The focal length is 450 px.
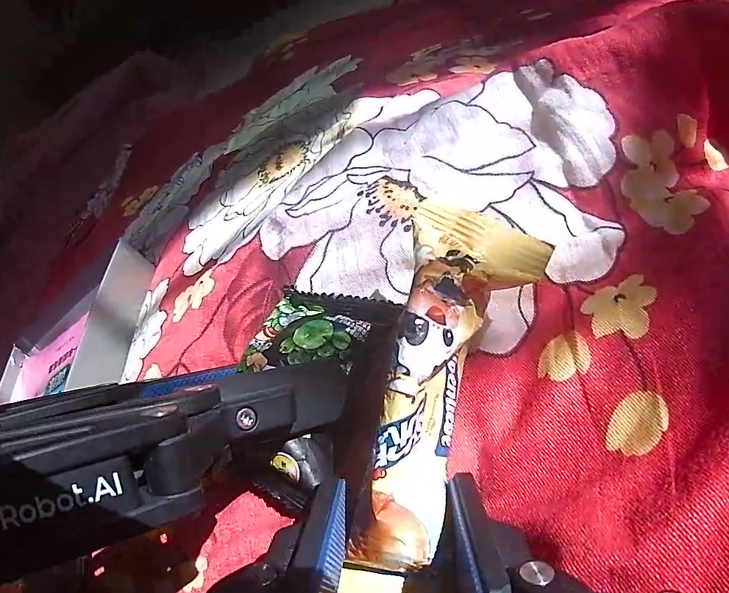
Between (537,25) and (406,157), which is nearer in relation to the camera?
(406,157)

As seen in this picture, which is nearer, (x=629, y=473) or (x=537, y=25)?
(x=629, y=473)

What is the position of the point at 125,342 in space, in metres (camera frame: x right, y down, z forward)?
(-0.158, 0.024, 0.267)

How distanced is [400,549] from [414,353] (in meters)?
0.04

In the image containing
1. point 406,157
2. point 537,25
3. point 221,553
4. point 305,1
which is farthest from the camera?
point 305,1

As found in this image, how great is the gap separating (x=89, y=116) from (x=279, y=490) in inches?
37.86

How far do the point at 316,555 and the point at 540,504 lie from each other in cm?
5.2

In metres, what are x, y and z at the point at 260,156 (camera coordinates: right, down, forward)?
(-0.072, -0.099, 0.299)

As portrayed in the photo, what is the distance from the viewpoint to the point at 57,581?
0.508 ft

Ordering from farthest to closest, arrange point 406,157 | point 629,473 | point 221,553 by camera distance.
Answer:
point 406,157 → point 221,553 → point 629,473

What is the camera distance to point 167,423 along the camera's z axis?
0.07 m

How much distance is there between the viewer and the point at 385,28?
395mm

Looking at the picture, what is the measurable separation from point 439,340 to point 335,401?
3.9 cm

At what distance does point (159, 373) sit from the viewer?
0.20 m

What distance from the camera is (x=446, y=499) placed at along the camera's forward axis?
10.0cm

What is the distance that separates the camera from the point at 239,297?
18.9cm

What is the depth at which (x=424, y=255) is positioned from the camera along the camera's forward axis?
115mm

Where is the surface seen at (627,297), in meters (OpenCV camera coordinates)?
(0.072, -0.002, 0.109)

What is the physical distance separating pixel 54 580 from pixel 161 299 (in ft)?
0.57

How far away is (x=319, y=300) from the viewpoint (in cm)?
14.1

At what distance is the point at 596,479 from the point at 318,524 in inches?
2.44

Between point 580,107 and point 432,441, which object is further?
point 580,107

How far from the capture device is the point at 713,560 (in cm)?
5.4
